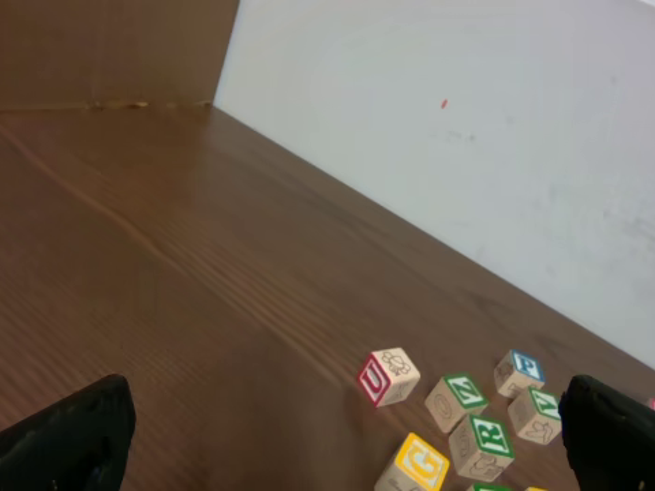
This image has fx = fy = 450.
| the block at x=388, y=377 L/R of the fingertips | right |
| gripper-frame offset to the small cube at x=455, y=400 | right 8.2 centimetres / down 17.5 centimetres / forward 17.3 centimetres |
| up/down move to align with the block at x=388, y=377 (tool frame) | down 15.2 centimetres |
